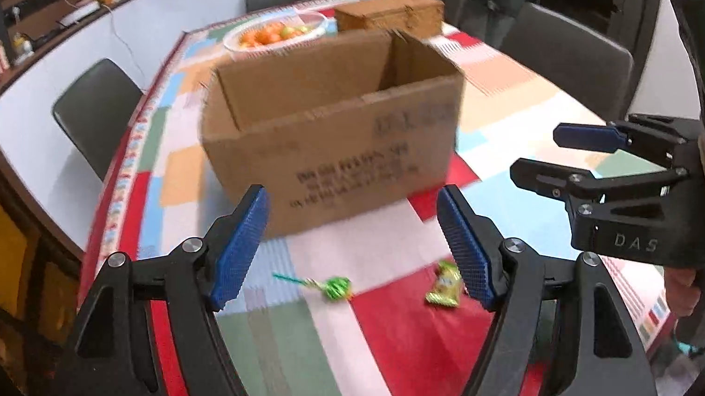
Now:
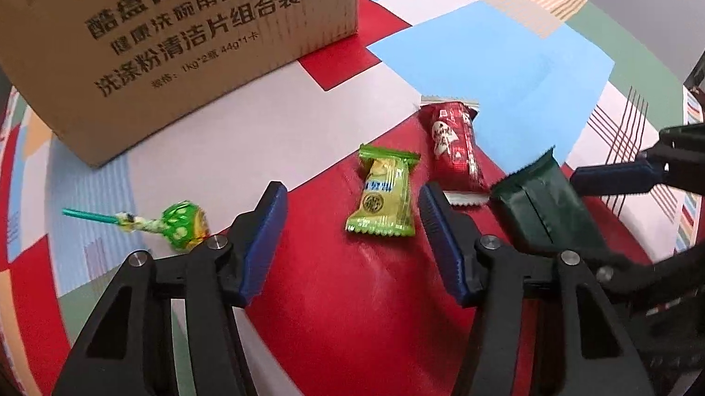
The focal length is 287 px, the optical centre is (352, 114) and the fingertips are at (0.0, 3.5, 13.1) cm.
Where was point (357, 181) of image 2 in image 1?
[434, 276]
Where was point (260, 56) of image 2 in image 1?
[387, 195]
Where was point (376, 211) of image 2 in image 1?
[442, 293]
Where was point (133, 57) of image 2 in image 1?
[318, 192]
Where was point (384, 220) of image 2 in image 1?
[445, 298]
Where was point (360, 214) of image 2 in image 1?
[433, 293]
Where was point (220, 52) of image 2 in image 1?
[366, 193]
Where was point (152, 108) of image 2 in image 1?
[314, 217]
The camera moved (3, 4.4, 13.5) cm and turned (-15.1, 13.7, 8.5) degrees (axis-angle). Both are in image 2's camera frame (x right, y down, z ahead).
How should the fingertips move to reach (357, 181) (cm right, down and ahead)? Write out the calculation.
In image 1: (434, 276)
Lens distortion: too large to triangulate
Depth by eye ~ 14.4 cm
Right of the camera = (x - centre x) * depth / focal length = (357 - 352) * 14.4 / 287 = 0.3 cm
Down from the camera = (y - centre y) * depth / focal length = (181 - 114) * 14.4 / 287 = 3.4 cm
Offset = (right, down, depth) - fingertips = (0.3, 3.4, 14.4) - (0.0, 3.5, 13.1) = (0.3, -0.1, 1.3) cm
If I closed now, would that point be between the fingertips? maybe
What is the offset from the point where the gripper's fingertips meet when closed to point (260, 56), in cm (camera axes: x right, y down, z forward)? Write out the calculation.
In image 1: (387, 195)
Lens distortion: too large to triangulate
Depth by eye ~ 17.6 cm
Right of the camera ~ -6.0 cm
Down from the camera ~ -3.7 cm
Offset = (right, down, depth) - fingertips = (-6.0, -3.7, 17.6) - (0.0, 3.5, 13.1) = (-6.0, -7.2, 4.5) cm
If I closed now, would that point be between the fingertips? no
